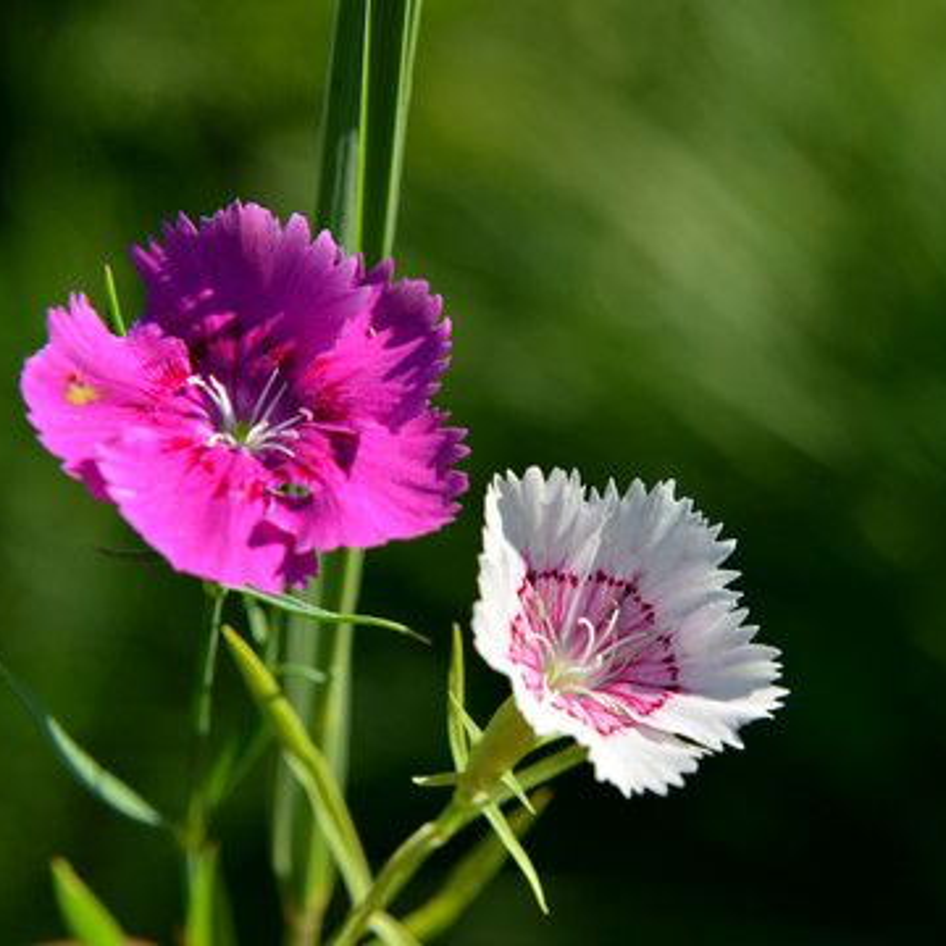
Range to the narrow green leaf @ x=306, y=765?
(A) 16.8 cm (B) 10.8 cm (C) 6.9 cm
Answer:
A
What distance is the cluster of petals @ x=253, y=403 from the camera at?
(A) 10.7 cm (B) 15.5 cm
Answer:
B
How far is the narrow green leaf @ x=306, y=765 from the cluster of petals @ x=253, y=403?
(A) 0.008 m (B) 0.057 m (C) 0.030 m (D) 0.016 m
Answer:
C
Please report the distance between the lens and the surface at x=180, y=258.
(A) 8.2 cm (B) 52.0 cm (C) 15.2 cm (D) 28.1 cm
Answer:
C
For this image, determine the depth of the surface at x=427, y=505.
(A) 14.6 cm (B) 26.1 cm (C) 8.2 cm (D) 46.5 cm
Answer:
A
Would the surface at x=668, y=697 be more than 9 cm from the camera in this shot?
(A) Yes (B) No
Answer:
A
